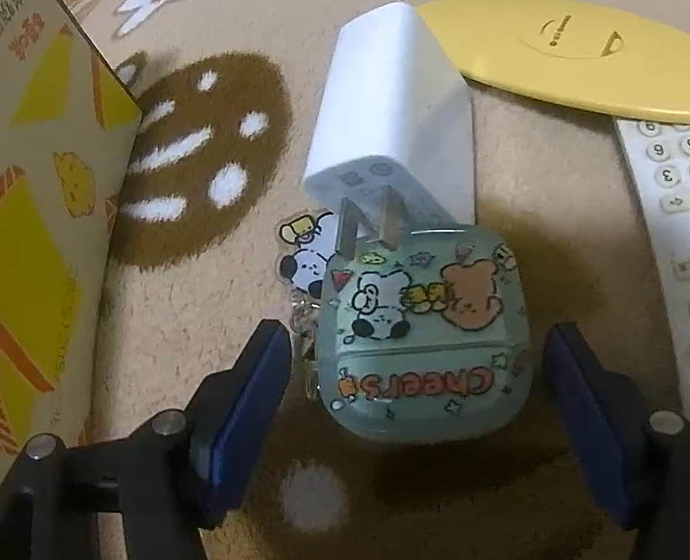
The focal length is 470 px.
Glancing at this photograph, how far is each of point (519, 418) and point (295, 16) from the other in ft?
0.68

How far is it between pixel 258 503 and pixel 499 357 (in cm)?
8.1

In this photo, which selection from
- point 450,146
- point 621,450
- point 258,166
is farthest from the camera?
point 258,166

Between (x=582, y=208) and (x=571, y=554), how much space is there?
100mm

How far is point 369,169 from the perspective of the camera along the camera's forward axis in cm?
10.6

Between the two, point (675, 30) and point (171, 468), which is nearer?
point (171, 468)

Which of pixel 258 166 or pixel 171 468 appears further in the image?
pixel 258 166

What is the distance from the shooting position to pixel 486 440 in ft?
0.38

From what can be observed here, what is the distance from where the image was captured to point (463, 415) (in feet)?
0.34

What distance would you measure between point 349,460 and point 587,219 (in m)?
0.10

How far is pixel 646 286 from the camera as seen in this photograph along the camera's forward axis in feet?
0.37

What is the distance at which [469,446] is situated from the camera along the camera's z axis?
0.12 metres

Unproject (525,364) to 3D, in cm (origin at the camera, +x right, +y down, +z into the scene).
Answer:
(4.1, 2.1, 10.3)

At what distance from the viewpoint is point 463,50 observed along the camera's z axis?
151 mm

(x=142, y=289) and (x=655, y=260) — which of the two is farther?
(x=142, y=289)

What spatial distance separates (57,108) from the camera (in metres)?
0.15

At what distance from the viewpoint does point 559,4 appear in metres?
0.14

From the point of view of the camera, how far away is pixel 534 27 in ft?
0.46

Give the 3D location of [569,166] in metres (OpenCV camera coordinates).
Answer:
(0.071, -0.035, 0.135)

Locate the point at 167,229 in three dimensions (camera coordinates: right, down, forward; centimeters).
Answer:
(-7.0, -1.8, 17.5)

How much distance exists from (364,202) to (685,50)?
0.397ft

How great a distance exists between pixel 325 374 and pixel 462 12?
145 millimetres

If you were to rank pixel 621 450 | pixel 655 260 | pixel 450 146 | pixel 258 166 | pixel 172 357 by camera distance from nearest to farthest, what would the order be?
pixel 621 450 → pixel 655 260 → pixel 450 146 → pixel 172 357 → pixel 258 166
